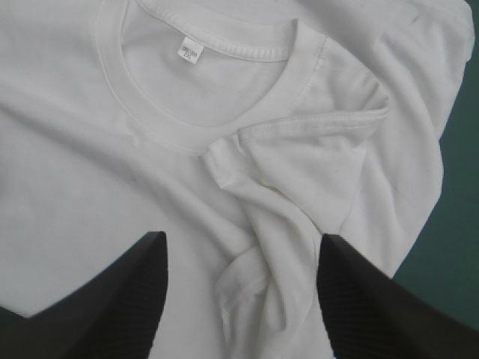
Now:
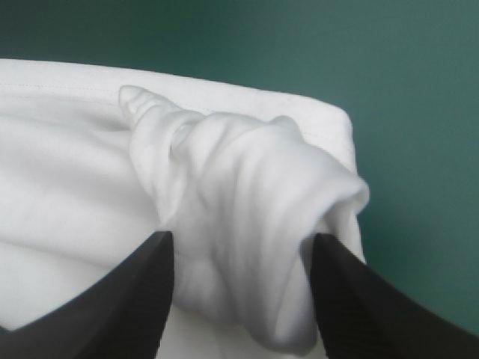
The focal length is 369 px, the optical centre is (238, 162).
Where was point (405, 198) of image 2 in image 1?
out of view
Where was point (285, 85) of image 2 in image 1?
out of view
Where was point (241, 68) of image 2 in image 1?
out of view
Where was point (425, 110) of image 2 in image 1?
out of view
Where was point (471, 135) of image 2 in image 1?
out of view
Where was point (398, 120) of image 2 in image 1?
out of view
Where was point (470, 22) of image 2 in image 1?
out of view
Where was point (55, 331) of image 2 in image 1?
on the gripper
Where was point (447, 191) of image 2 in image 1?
out of view
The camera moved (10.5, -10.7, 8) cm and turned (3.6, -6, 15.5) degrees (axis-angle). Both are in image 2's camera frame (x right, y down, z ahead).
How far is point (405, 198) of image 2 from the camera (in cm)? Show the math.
In image 1: out of view, so can't triangulate
Depth by eye ~ 16.6 cm
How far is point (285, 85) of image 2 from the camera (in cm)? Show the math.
In image 1: out of view, so can't triangulate
Depth by eye ~ 17.6 cm
